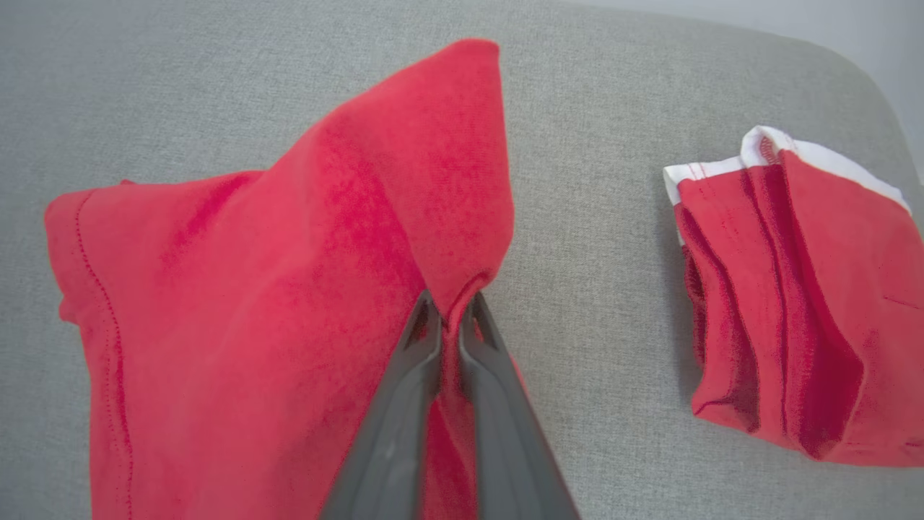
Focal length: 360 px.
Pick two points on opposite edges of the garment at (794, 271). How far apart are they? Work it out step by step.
Actual size ≈ 14.2 cm
Edge pixels: (794, 140), (794, 448)
Size in pixels = 448 - 140 = 308 px
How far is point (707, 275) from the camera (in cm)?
15.8
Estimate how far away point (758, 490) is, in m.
0.167
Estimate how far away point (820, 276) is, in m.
0.141
